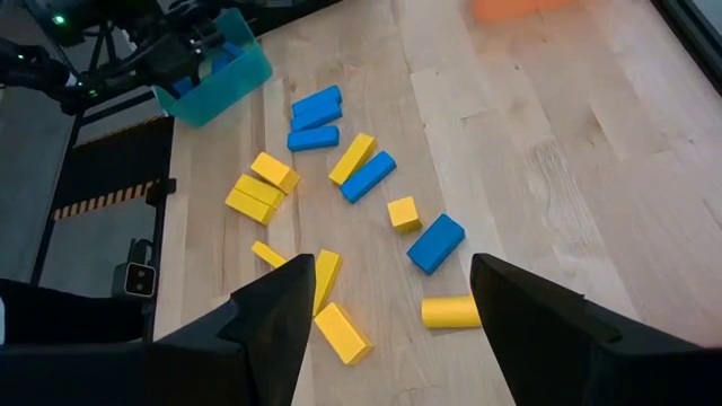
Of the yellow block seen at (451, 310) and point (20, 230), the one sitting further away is point (20, 230).
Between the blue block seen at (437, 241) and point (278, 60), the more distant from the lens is point (278, 60).
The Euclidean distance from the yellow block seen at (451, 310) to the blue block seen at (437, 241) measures 0.07 meters.
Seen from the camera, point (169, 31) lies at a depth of 0.51 meters.
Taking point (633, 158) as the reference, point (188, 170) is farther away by 0.21 meters.
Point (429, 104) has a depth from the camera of 0.49 meters.
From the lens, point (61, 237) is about 1.88 meters away.
